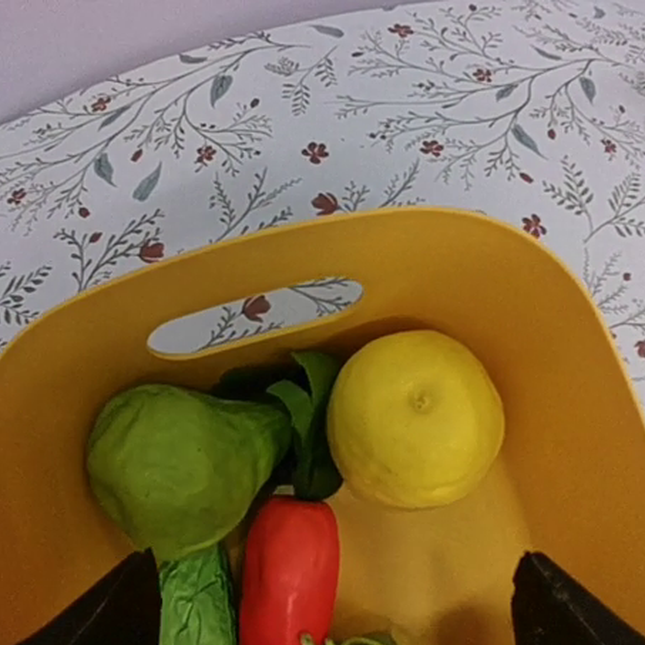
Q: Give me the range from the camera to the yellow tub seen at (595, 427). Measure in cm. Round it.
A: 14
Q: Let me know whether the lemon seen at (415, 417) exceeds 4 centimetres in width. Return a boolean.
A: true
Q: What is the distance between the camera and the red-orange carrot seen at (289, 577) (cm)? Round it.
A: 17
